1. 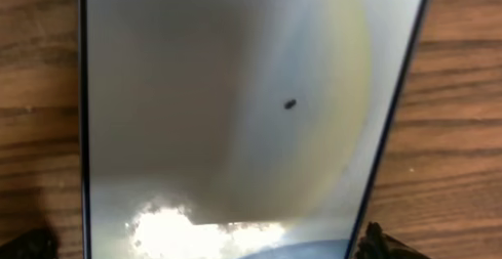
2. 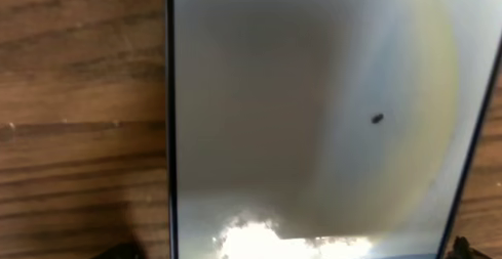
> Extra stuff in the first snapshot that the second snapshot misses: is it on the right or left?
right
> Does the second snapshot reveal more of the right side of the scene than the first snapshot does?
no
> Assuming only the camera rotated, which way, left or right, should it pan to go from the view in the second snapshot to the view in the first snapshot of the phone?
right
